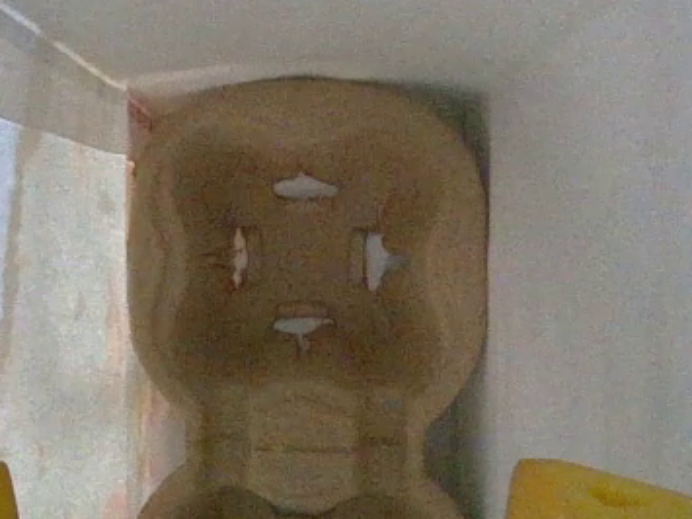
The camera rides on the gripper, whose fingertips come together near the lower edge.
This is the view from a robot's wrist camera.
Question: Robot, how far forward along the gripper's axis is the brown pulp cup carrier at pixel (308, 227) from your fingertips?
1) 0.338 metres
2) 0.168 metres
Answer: 2

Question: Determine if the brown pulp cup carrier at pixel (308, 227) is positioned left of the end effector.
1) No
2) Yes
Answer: 1

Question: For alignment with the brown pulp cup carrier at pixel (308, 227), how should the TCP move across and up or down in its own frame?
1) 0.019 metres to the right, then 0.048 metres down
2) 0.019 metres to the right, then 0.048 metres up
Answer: 1

